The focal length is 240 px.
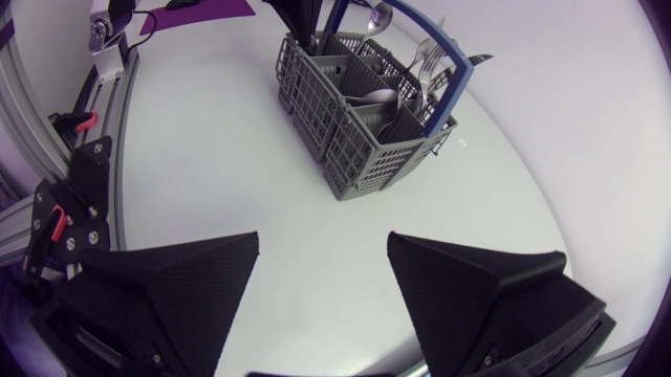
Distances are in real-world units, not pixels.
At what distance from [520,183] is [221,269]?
65.9 cm

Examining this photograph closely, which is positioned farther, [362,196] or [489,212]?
[489,212]

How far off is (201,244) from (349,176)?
0.199 meters

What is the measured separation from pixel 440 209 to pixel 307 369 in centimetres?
29.0

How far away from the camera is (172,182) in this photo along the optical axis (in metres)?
0.253

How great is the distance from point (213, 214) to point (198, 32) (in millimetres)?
489

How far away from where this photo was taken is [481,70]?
0.581 metres

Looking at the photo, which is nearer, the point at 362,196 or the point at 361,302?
the point at 361,302

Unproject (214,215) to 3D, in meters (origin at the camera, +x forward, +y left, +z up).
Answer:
(0.250, 0.128, -0.044)

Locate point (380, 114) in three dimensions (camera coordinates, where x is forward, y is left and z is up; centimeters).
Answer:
(26.6, -6.3, 7.2)

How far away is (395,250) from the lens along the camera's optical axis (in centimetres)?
9.6

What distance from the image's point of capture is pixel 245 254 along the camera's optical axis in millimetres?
92

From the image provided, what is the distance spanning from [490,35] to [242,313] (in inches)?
34.37

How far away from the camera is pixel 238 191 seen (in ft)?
0.897

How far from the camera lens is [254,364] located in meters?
0.174

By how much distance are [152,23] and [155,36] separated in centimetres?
11.7

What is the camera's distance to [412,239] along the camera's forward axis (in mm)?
84

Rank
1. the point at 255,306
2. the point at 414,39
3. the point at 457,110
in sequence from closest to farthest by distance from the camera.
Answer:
1. the point at 255,306
2. the point at 457,110
3. the point at 414,39

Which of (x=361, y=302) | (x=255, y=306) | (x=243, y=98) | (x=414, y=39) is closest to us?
(x=255, y=306)

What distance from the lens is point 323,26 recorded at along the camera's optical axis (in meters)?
0.603

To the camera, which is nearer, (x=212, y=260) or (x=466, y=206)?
(x=212, y=260)

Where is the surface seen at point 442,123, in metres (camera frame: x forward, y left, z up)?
(0.217, -0.118, 0.054)

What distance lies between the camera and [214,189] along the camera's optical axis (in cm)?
26.6
